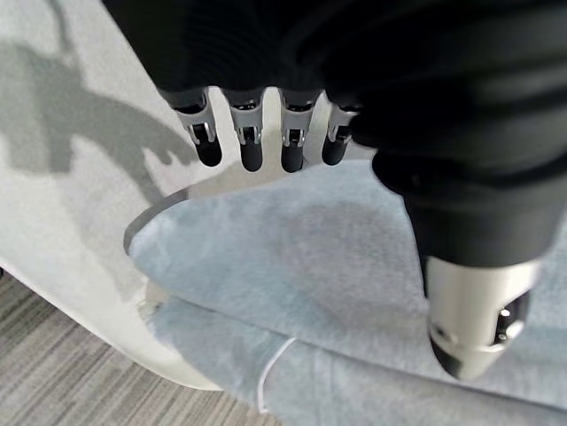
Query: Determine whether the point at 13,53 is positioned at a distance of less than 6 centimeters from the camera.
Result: no
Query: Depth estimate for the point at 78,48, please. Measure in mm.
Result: Maybe 164 millimeters.
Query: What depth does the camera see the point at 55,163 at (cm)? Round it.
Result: The depth is 18 centimeters.
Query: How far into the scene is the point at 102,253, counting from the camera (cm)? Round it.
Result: It's roughly 22 centimeters from the lens.
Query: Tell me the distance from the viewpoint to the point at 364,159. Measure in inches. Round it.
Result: It's roughly 11 inches from the lens.
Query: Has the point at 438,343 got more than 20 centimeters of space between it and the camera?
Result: no
